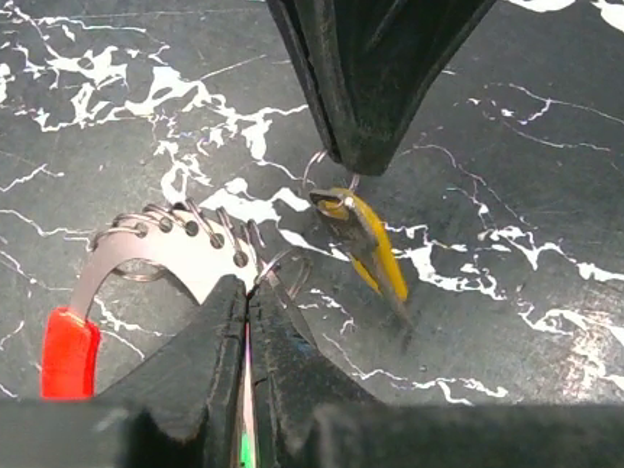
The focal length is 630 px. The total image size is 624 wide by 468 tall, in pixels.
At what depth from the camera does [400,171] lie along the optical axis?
0.25 metres

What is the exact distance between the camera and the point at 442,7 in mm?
152

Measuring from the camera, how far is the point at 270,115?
0.26 m

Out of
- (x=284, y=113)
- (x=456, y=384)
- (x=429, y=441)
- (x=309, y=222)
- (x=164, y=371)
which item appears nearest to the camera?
(x=429, y=441)

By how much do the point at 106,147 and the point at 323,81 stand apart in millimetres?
147

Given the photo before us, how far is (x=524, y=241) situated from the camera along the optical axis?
0.23 metres

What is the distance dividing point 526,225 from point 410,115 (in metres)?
0.09

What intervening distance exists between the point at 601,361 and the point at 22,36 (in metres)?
0.28

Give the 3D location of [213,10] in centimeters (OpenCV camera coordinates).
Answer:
(-4.6, -10.4, 28.7)

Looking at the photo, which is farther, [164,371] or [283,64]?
[283,64]

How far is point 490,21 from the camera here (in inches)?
10.82

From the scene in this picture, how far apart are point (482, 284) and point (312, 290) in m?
0.06

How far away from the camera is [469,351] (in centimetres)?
21.9

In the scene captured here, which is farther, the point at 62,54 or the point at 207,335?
the point at 62,54

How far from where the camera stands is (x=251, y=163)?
0.25m

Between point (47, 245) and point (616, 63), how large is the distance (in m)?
0.24

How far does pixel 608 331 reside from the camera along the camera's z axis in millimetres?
220

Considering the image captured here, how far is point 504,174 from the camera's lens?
245 millimetres

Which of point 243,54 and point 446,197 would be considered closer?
point 446,197

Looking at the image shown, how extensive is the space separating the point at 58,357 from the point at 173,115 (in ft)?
0.39

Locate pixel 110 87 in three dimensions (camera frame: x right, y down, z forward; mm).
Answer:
(-91, -66, 273)

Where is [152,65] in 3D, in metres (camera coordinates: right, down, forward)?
(-0.072, -0.076, 0.277)

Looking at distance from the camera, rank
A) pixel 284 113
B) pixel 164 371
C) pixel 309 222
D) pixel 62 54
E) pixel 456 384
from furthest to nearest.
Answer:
pixel 62 54
pixel 284 113
pixel 309 222
pixel 456 384
pixel 164 371
